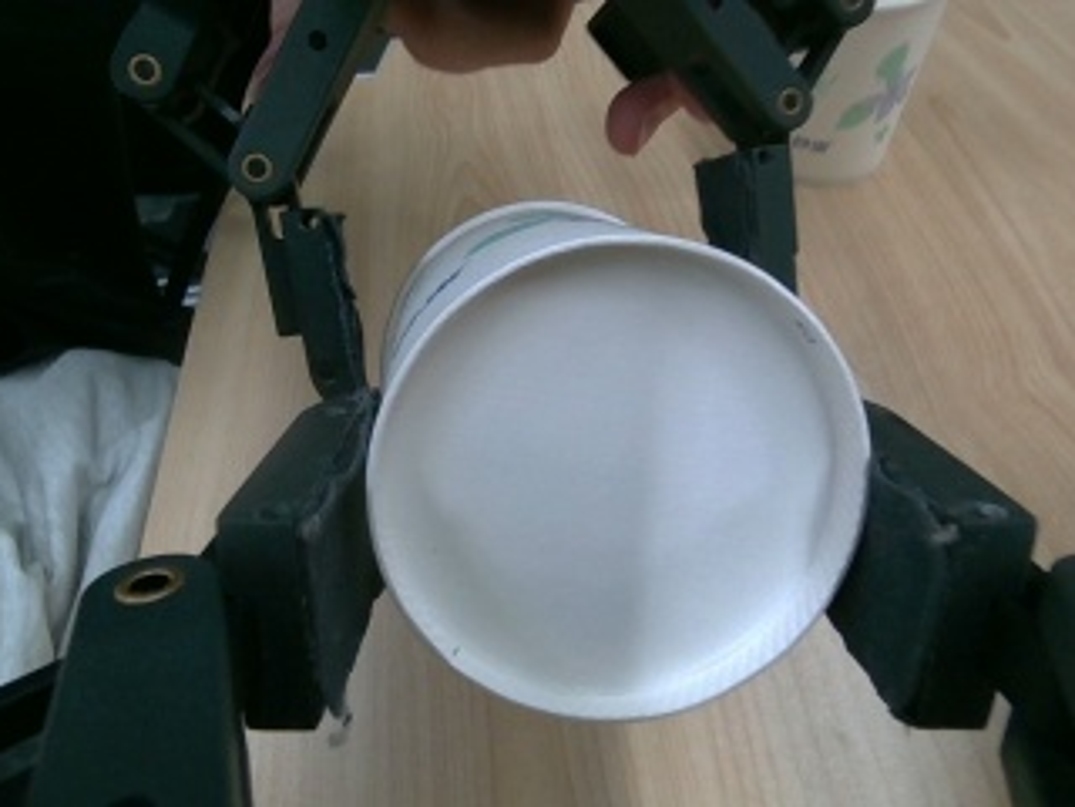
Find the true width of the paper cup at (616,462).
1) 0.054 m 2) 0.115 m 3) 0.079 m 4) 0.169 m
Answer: 1)
